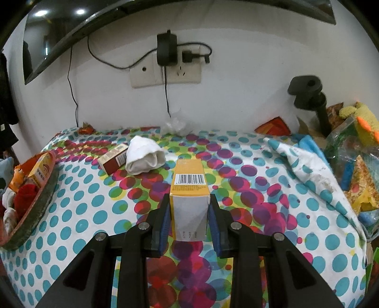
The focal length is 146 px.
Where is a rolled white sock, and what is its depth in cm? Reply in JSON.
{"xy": [144, 156], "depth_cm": 21.6}
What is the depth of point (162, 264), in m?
0.120
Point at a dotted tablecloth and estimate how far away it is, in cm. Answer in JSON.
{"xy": [95, 213], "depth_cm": 17.0}
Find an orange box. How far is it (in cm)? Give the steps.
Position in the image: (189, 189)
Endpoints: (170, 200), (209, 200)
Size in pixels = 209 − 170 = 39 px
Actual size ≈ 2.8 cm
Depth = focal length × actual size ÷ size in pixels = 146 × 2.8 ÷ 39 = 10.5 cm
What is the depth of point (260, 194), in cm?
18.3
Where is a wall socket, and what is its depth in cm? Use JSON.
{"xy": [181, 76], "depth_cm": 27.9}
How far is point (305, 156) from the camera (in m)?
0.186
